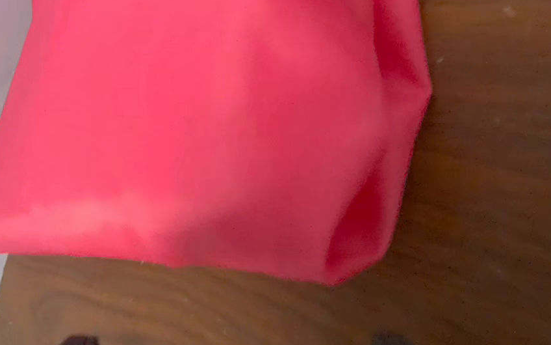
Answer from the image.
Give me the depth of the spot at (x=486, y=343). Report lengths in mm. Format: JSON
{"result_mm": 110}

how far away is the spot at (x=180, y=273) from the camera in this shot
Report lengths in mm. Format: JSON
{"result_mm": 169}

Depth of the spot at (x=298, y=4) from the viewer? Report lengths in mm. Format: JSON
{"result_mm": 98}

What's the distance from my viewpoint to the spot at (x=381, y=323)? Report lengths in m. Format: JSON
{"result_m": 0.124}

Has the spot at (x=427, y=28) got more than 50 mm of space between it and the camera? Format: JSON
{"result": true}

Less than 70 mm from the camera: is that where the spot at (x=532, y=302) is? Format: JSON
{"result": false}

